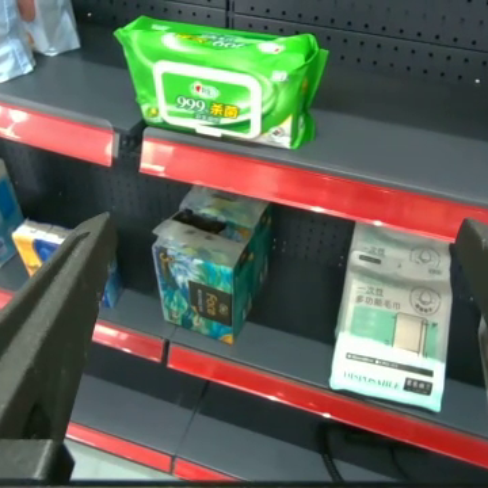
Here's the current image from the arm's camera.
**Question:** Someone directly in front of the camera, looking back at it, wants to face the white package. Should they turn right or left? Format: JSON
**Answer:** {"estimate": "right"}

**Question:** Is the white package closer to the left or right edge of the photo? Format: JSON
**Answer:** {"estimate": "left"}

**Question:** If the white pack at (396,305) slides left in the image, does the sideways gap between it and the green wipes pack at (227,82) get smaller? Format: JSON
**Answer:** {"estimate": "yes"}

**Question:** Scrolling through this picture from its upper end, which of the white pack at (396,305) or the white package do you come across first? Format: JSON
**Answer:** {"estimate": "the white package"}

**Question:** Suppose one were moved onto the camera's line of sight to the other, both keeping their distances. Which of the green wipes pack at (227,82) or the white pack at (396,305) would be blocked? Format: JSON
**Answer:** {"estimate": "the white pack"}

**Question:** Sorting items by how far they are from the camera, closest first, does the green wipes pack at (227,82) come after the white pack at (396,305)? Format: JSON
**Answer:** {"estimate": "no"}

